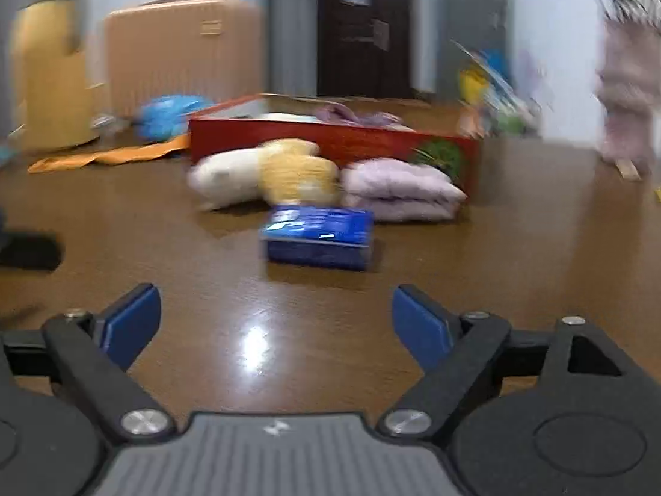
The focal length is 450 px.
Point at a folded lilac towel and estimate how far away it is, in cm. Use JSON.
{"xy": [400, 189], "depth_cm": 36.4}
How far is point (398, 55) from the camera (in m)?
4.547
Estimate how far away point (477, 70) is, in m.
2.621
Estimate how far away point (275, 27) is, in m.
3.900
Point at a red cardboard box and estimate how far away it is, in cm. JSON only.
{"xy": [334, 142], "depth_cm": 43.9}
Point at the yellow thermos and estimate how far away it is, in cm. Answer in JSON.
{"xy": [52, 76], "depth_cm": 62.7}
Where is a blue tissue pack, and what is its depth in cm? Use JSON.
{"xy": [317, 235], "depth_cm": 30.2}
